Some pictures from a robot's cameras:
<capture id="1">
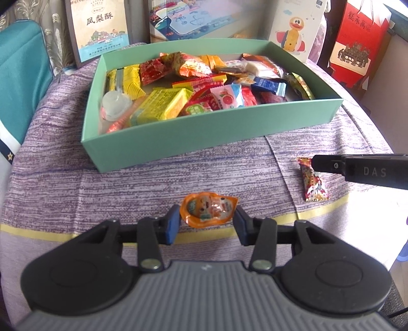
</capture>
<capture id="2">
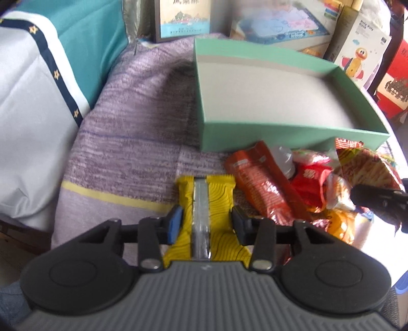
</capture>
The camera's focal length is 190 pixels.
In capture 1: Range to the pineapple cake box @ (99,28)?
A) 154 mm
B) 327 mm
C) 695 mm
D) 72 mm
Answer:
B) 327 mm
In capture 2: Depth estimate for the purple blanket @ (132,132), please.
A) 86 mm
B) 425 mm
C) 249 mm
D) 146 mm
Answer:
C) 249 mm
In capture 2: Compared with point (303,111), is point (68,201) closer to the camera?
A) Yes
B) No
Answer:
A) Yes
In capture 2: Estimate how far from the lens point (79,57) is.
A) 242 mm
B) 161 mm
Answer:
A) 242 mm
